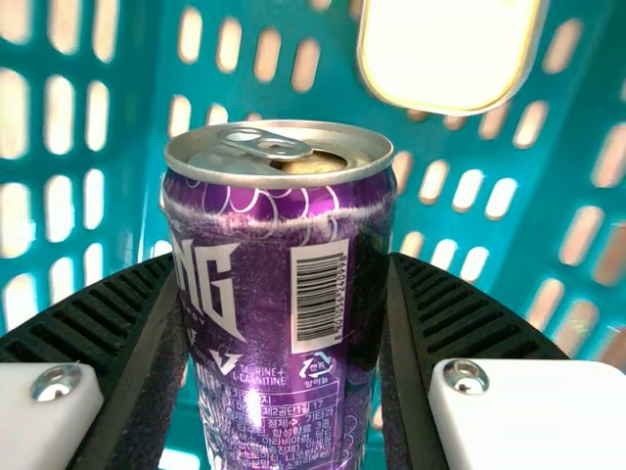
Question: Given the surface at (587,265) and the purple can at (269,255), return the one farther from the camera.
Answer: the surface at (587,265)

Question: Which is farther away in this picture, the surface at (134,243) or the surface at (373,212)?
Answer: the surface at (134,243)

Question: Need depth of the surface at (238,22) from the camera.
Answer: around 15.7 centimetres

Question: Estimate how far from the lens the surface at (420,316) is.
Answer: around 9.2 centimetres

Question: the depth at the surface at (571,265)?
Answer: around 16.5 centimetres

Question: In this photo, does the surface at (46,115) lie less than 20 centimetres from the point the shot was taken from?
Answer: yep

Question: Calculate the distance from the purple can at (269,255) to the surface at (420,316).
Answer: around 4.0 centimetres

